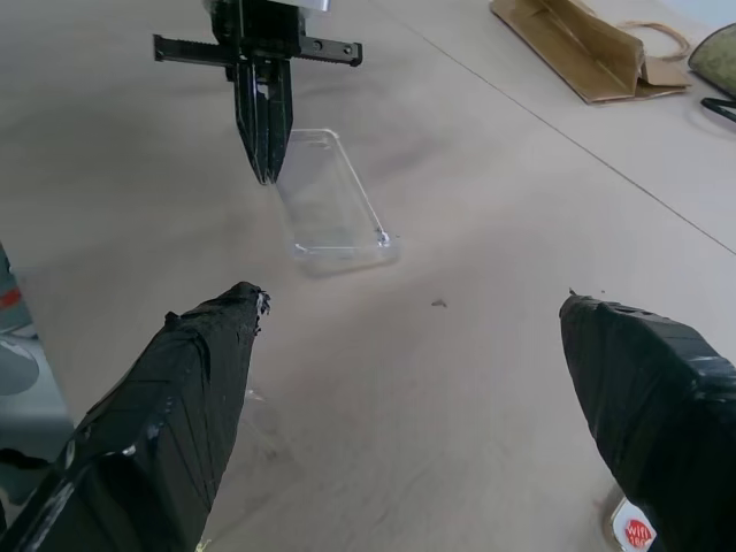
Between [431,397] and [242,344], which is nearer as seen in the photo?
[242,344]

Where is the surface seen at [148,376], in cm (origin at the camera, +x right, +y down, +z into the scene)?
(-3.0, 1.4, 6.4)

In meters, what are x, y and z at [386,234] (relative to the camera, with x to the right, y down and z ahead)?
(0.015, -0.024, 0.266)

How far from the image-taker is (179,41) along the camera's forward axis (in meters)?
0.234

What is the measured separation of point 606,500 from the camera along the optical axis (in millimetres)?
185

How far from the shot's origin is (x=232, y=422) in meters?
0.084

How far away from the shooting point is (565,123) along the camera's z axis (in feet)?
1.243

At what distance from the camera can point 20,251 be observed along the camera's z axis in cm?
22.7

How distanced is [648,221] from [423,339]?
0.630 feet

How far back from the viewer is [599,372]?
8.3 centimetres

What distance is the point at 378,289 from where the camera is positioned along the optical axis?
9.55 inches

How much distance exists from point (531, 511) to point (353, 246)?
15.4 cm

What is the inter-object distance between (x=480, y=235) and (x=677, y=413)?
0.220 m

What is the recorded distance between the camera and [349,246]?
258mm

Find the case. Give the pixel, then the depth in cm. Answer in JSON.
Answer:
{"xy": [332, 206], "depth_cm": 27.4}

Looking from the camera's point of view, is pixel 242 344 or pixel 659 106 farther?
pixel 659 106

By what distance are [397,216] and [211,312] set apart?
203mm

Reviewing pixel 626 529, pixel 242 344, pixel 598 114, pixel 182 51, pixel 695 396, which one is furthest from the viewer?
pixel 598 114
